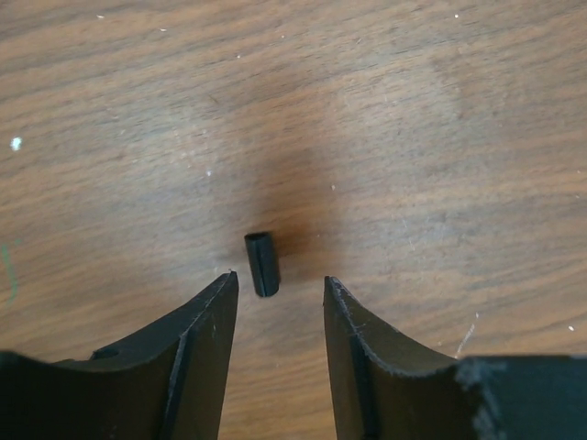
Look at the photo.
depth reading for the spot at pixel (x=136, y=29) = 148 mm
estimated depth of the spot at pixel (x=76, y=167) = 164 mm
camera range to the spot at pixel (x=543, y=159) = 163 mm
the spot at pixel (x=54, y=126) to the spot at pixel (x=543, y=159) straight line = 223 mm
